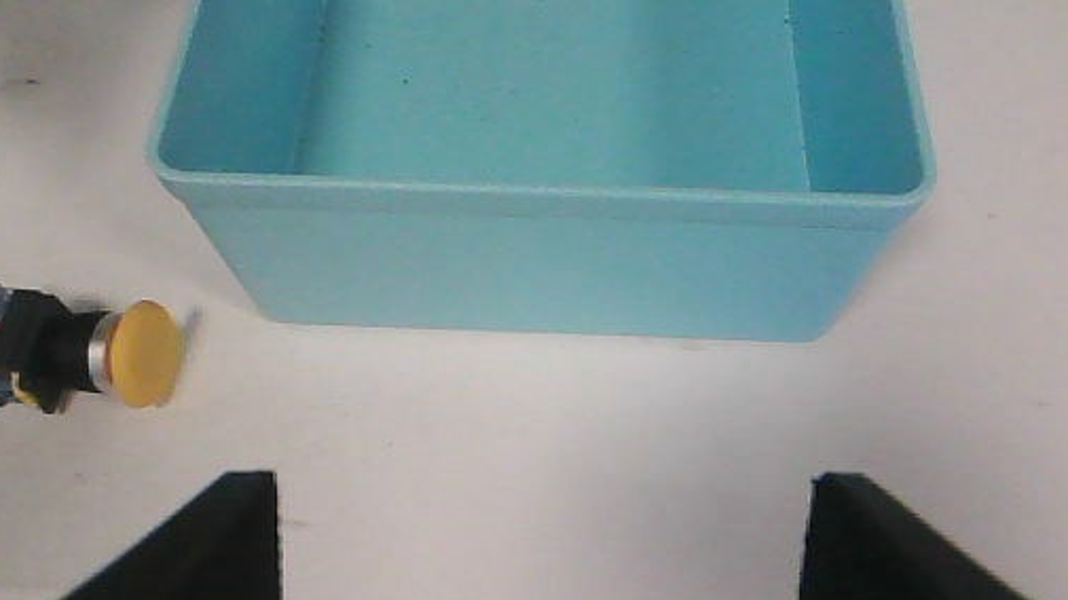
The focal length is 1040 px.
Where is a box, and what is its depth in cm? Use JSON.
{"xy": [531, 72], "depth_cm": 46.2}
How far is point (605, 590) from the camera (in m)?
0.348
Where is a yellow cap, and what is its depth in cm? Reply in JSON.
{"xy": [140, 351], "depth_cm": 36.4}
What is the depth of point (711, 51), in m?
0.467
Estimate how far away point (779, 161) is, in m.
0.434
